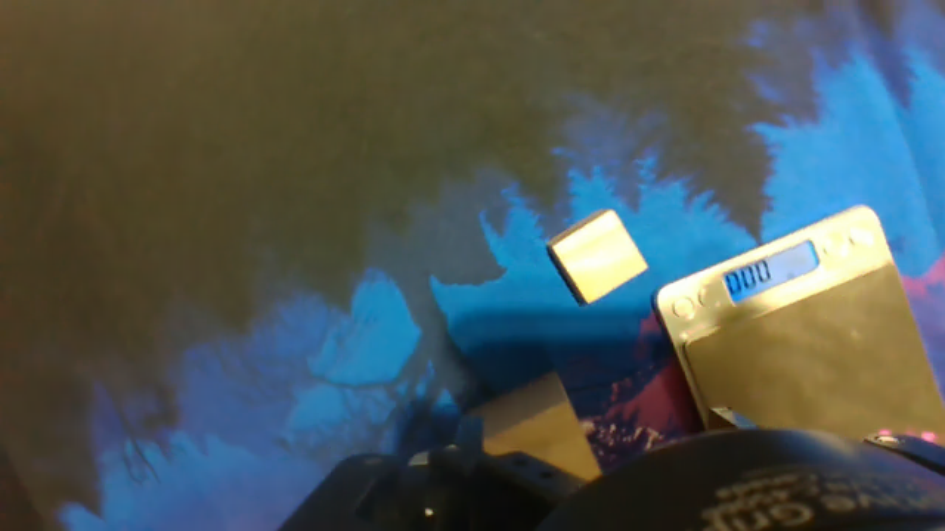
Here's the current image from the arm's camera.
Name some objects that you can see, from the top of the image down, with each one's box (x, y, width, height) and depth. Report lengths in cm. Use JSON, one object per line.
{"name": "digital scale", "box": [654, 206, 291, 232], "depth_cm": 30.3}
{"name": "wooden block", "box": [548, 209, 100, 96], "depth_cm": 28.3}
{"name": "wooden block", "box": [471, 373, 130, 108], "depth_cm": 27.0}

